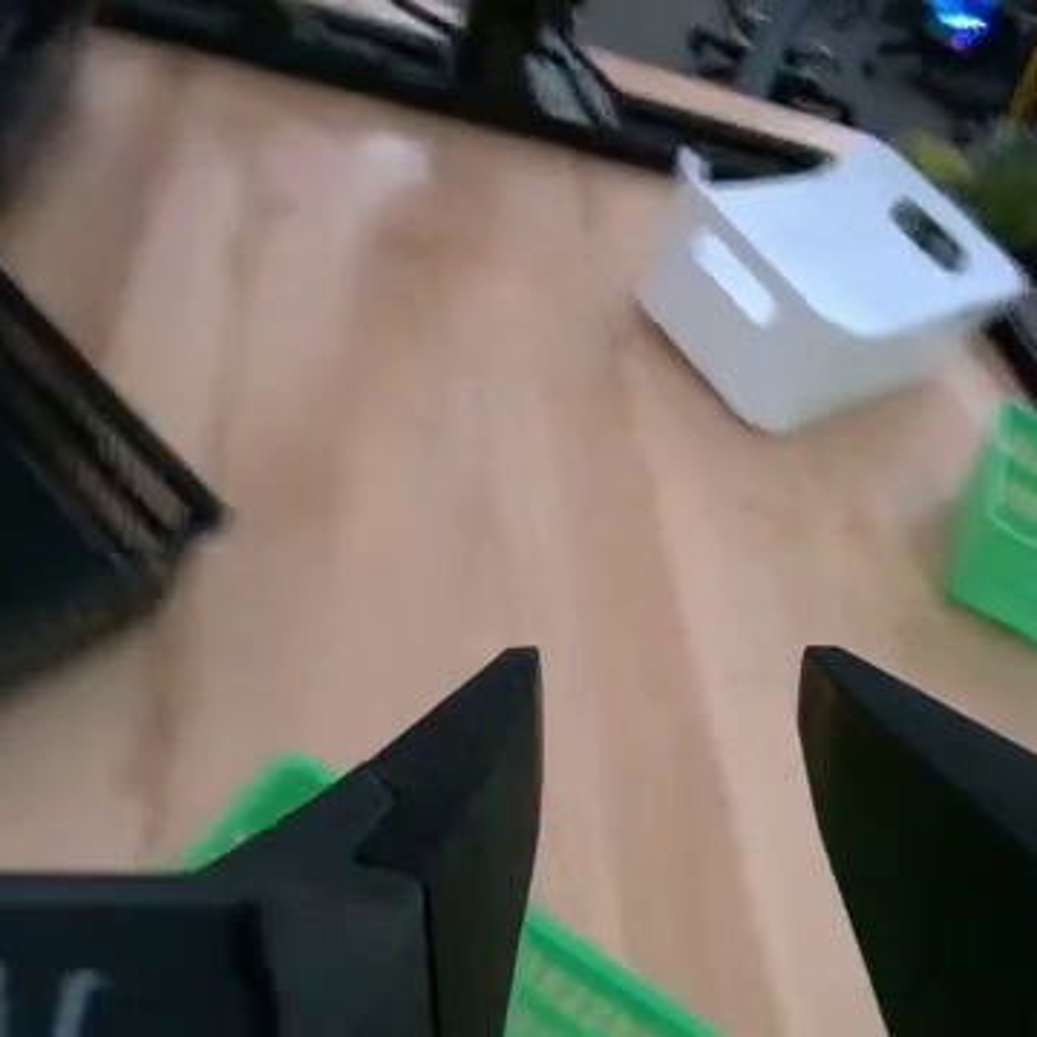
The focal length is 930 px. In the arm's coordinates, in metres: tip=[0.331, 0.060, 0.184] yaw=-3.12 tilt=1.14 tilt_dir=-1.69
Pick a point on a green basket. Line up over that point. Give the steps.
Green basket: at (580, 995)
Where the gripper would land: below the image
Error right in the image ≈ 0.033 m
Error up in the image ≈ 0.012 m
Image right, in the arm's axes = (cos(yaw), sin(yaw)) = (cos(-3.12), sin(-3.12)) = (-1.000, -0.022)
Image up, in the arm's axes = (-sin(yaw), cos(yaw)) = (0.022, -1.000)
Move = error right × image right + error up × image up = 0.033 × (-1.000, -0.022) + 0.012 × (0.022, -1.000) = (-0.033, -0.013) m
New position = tip + move = (0.331, 0.060) + (-0.033, -0.013) = (0.298, 0.047) m
Distance to move = √((-0.033)² + (-0.013)²) = 0.035 m
Lined up to begin with (within 0.02 m)? 0.035 ≥ 0.02, so no
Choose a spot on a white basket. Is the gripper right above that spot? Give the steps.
White basket: at (810, 306)
Where the gripper would land: below the image
Error right in the image ≈ 0.132 m
Error up in the image ≈ 0.300 m
Image right, in the arm's axes = (cos(yaw), sin(yaw)) = (cos(-3.12), sin(-3.12)) = (-1.000, -0.022)
Image up, in the arm's axes = (-sin(yaw), cos(yaw)) = (0.022, -1.000)
Move = error right × image right + error up × image up = 0.132 × (-1.000, -0.022) + 0.300 × (0.022, -1.000) = (-0.125, -0.303) m
New position = tip + move = (0.331, 0.060) + (-0.125, -0.303) = (0.206, -0.243) m
Distance to move = √((-0.125)² + (-0.303)²) = 0.328 m
Lined up (within 0.02 m)? 0.328 ≥ 0.02, so no
